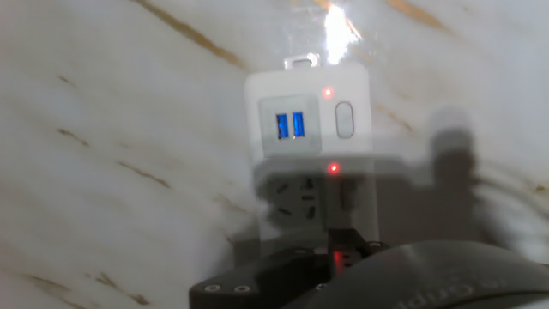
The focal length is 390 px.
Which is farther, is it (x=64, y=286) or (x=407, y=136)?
(x=64, y=286)

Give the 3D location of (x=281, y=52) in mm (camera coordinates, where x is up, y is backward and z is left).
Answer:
(65, -243, -1)

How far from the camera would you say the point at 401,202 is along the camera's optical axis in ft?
0.82

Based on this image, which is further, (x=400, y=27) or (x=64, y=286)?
(x=64, y=286)

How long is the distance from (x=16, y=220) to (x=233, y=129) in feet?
0.54

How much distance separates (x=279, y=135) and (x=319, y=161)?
0.03 metres

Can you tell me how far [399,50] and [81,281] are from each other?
0.862 feet

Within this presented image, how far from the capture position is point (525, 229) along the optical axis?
0.25 metres

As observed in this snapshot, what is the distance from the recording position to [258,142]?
222mm

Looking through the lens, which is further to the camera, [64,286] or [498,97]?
[64,286]

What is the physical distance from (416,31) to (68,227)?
0.26 meters

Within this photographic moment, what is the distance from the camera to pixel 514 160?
0.799 ft

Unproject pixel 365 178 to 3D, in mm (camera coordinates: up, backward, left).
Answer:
(-13, -227, -50)

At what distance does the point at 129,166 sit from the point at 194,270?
0.271 feet

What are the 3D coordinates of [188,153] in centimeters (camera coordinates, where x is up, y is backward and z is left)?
(0.2, -25.5, 6.0)

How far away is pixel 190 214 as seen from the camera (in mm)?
261

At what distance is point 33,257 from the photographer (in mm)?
271

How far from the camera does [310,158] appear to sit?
0.22 meters

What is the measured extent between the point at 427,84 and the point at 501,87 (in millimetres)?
44

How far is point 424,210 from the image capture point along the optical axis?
25.1 cm

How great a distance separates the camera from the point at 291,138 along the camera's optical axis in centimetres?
22.0
